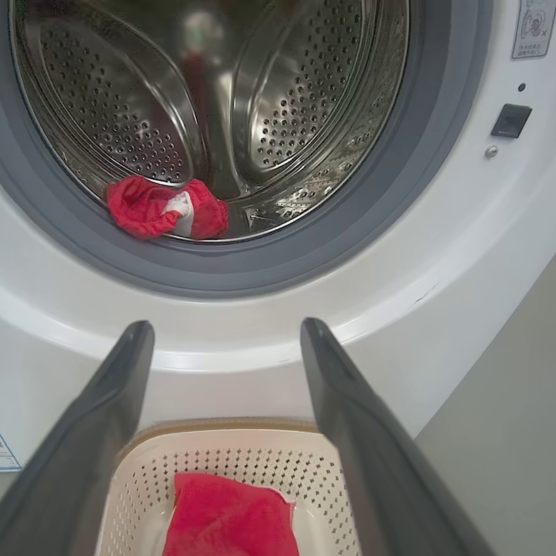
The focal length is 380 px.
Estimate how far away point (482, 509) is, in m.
0.538
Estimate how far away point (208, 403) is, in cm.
42.4
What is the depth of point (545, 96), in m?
0.244
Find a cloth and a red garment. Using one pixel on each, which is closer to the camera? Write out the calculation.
Cloth: pixel (192, 217), depth ≈ 33.6 cm
Red garment: pixel (230, 522), depth ≈ 39.8 cm
Depths: 33.6 < 39.8
Closer: cloth
